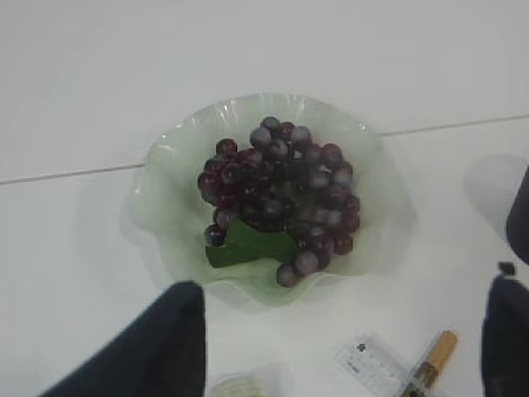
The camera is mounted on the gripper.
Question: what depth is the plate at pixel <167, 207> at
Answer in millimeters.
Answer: 542mm from the camera.

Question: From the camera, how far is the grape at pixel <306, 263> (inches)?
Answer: Close to 19.9in.

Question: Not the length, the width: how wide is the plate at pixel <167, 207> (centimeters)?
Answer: 20.8cm

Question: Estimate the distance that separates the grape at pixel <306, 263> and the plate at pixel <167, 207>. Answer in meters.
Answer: ~0.129m

